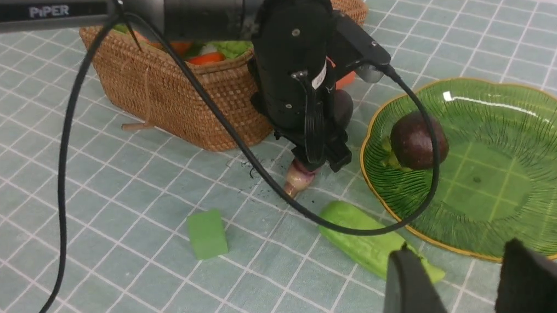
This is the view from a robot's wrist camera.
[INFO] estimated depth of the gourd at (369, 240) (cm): 46.4
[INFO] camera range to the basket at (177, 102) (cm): 57.5
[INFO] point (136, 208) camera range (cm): 57.2
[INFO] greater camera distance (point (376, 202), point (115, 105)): point (115, 105)
